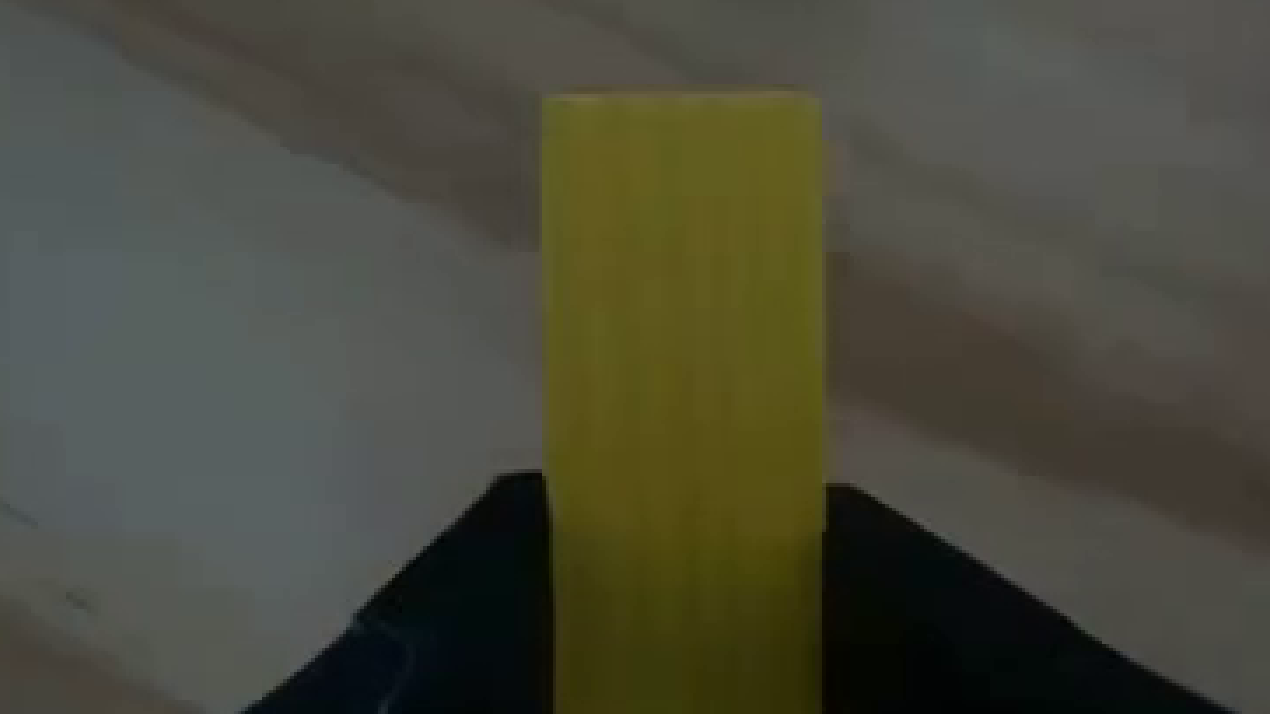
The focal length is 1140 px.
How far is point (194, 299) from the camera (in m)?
0.23
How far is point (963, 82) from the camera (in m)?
0.23
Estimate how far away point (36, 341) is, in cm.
22.5
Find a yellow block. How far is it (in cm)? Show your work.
Pixel: (683, 169)
Opposite edges: (550, 513), (820, 509)
Apparent size = √((820 − 550)² + (513 − 509)²) = 270 px
Real size ≈ 2.2 cm
Depth = focal length × real size ÷ apparent size = 1140 × 2.2 ÷ 270 = 9.3 cm
